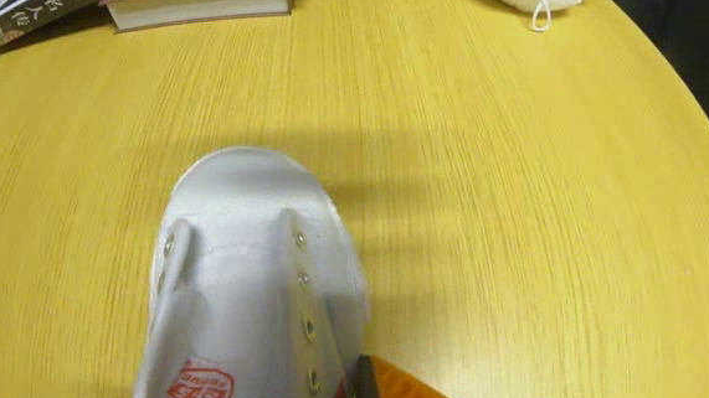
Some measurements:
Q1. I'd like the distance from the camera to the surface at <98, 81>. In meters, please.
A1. 0.268

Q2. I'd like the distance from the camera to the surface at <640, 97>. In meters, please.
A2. 0.263

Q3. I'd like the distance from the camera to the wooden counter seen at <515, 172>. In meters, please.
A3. 0.222

